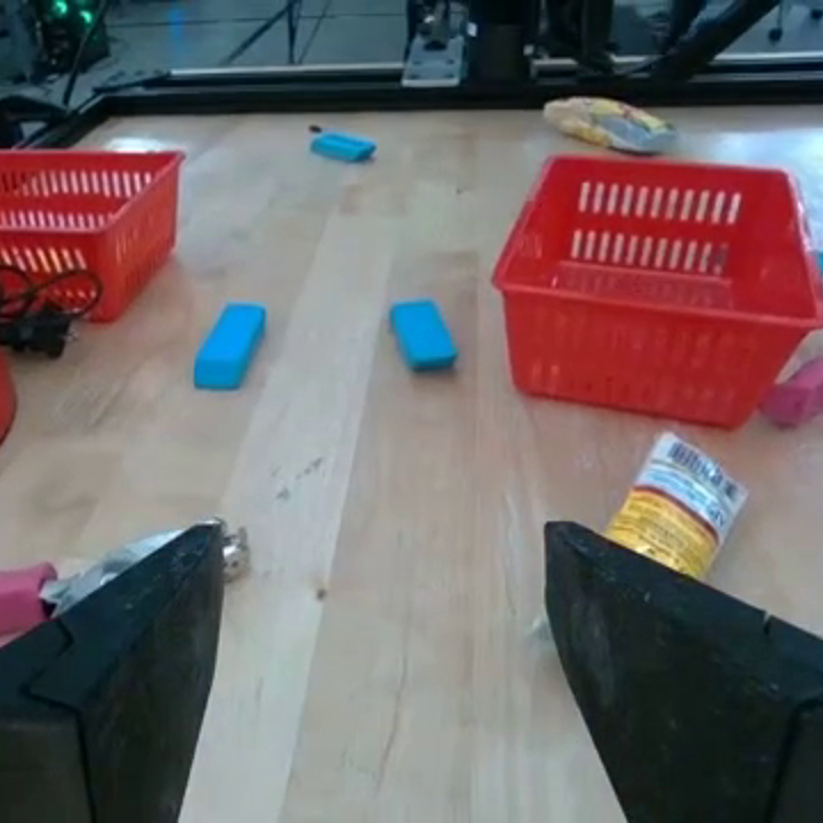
Operator: How far laterally do the gripper fingers have to travel to be aligned with the basket at <657, 277>?
(1) left 6.7 inches (2) right 6.7 inches
Robot: 2
Operator: Estimate how much forward motion is left before the fingertips draw even with the basket at <657, 277>.
(1) 3.3 inches (2) 11.5 inches (3) 1.8 inches (4) 6.1 inches
Robot: 2
